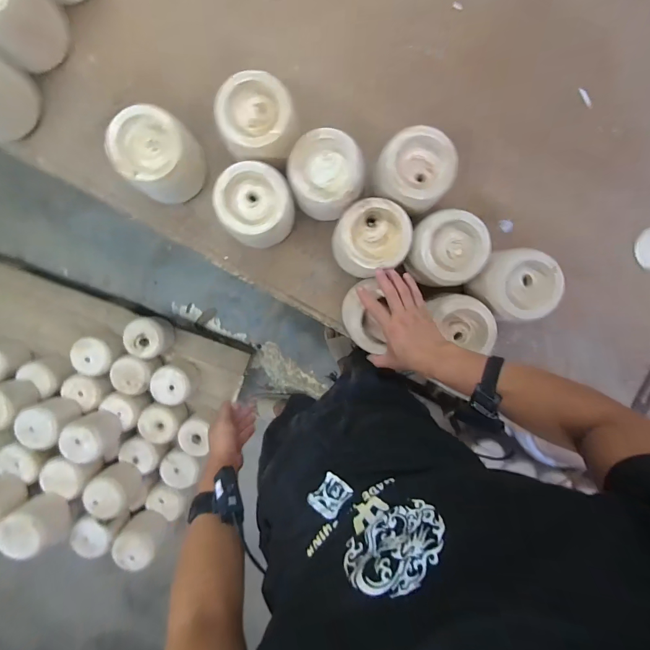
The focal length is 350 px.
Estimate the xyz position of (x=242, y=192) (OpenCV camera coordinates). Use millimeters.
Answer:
(-141, -225, 599)

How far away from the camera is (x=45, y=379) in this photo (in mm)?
1150

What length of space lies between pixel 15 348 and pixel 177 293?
534mm

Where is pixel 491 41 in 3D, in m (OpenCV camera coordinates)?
(0.324, -0.552, 0.685)

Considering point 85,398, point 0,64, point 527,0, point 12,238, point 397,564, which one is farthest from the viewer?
point 12,238

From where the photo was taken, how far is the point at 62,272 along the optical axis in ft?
4.281

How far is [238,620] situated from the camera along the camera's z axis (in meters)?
0.426

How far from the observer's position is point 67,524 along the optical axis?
40.36 inches

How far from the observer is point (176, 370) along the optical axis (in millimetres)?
1143

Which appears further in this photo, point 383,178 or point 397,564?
point 383,178

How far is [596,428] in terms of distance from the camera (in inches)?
15.74

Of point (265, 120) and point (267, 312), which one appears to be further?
point (267, 312)

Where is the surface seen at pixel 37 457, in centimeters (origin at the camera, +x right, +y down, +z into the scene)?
(-85.5, 39.3, 104.7)

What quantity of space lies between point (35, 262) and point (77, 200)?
0.287 meters

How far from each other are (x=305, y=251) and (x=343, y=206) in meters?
0.136

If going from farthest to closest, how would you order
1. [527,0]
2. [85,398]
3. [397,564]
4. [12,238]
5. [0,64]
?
1. [12,238]
2. [85,398]
3. [527,0]
4. [0,64]
5. [397,564]

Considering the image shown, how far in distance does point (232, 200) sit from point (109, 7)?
43.6 cm

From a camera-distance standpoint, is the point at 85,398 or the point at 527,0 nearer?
the point at 527,0

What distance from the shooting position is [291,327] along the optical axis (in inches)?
53.43

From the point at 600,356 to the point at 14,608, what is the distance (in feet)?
7.682

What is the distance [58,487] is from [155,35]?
1.166 m

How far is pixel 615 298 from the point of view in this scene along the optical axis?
701 millimetres

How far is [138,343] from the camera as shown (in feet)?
3.689
